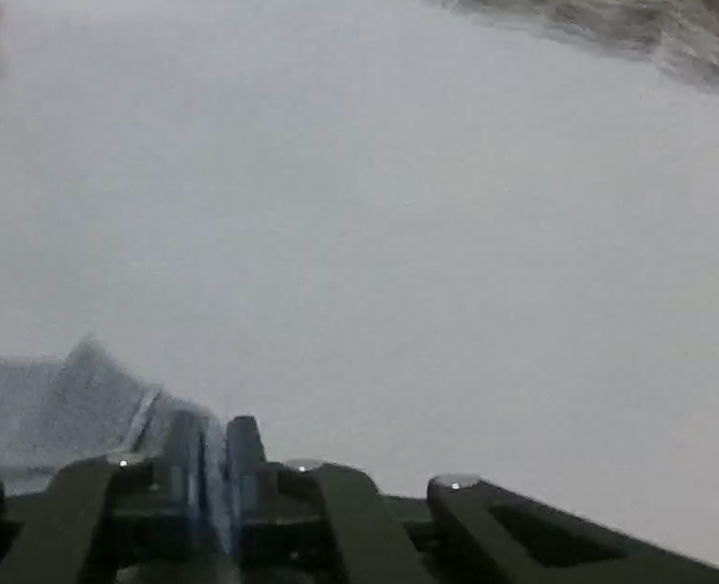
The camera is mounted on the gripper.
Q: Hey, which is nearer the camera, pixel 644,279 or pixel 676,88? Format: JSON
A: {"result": "pixel 644,279"}
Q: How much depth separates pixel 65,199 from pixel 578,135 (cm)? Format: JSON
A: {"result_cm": 13.8}
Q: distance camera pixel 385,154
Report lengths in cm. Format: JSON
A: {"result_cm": 31.6}
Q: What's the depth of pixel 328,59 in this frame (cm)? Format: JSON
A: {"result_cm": 42.0}
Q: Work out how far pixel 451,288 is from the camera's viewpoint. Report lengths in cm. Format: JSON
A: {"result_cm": 23.8}
